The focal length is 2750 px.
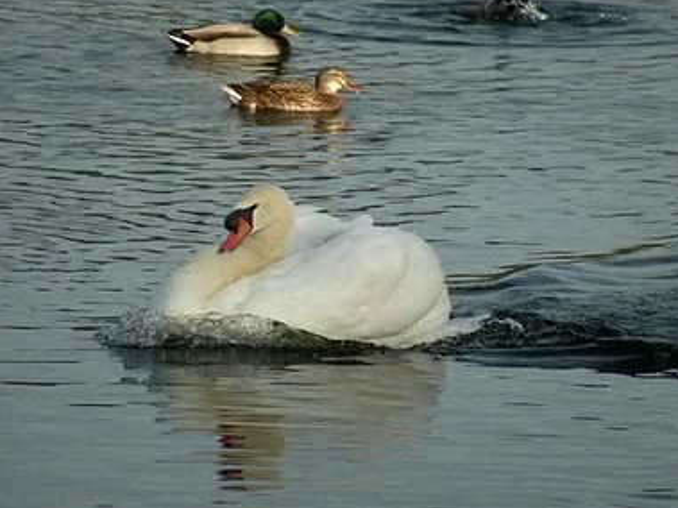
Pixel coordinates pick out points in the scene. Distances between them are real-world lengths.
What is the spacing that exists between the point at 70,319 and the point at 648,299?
8.86 ft

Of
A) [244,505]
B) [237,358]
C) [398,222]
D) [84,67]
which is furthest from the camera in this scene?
[84,67]

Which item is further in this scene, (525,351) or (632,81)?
(632,81)

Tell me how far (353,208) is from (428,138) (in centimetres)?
234

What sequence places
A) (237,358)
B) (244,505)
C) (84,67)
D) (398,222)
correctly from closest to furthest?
1. (244,505)
2. (237,358)
3. (398,222)
4. (84,67)

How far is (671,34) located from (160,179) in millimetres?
7623

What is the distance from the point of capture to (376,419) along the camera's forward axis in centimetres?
998

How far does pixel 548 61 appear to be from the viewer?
2081cm

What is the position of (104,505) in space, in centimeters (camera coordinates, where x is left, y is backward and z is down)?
(73, -852, 78)

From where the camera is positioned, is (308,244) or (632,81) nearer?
(308,244)

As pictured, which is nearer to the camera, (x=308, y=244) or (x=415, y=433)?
(x=415, y=433)

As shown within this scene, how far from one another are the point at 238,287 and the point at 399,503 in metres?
2.77

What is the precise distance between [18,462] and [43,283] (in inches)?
130

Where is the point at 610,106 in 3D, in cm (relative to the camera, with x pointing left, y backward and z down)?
(-183, -1847, -99)

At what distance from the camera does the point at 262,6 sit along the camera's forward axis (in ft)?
77.2

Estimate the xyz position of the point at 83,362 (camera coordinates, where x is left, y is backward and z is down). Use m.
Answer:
(1.00, -10.77, 0.42)

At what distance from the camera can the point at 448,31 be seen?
22.0m

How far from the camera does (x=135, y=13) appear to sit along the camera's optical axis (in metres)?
22.4

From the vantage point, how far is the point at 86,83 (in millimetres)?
18785

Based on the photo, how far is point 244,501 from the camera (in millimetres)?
8674

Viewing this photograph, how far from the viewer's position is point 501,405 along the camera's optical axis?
10.3m

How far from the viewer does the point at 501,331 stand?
1190cm

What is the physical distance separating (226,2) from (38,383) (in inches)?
540
